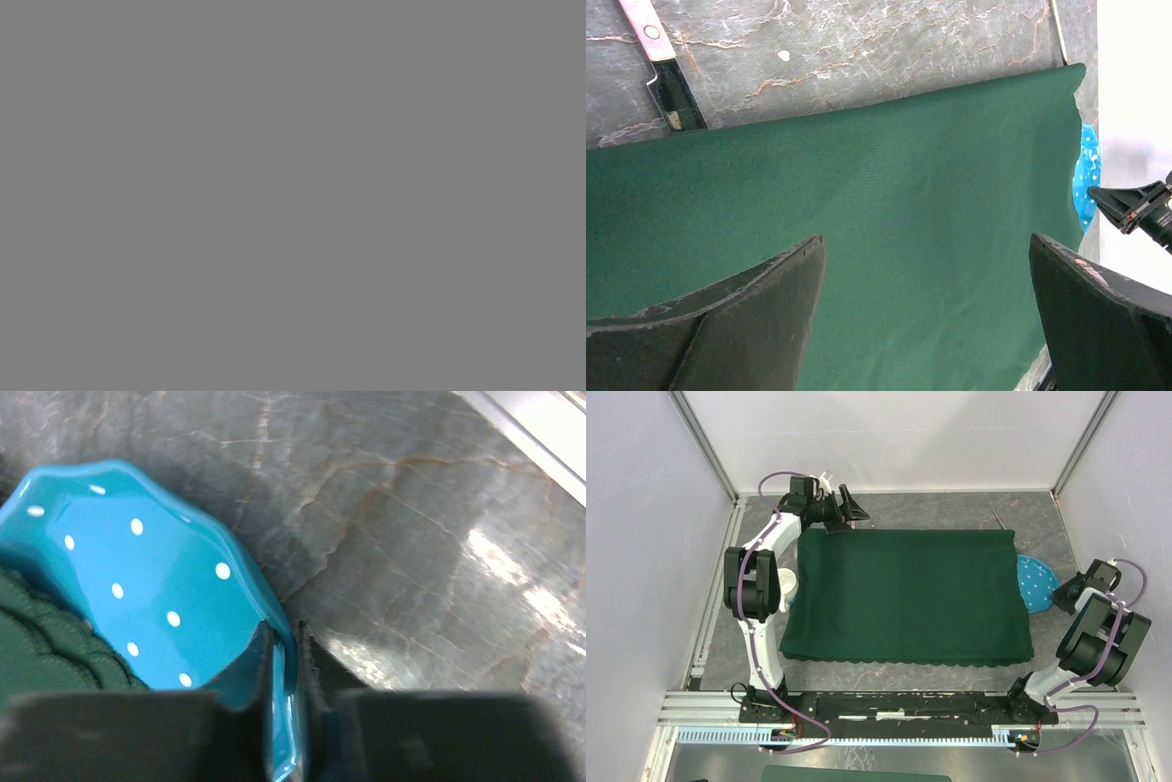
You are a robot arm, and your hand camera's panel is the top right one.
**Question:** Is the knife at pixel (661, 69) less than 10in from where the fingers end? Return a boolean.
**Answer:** True

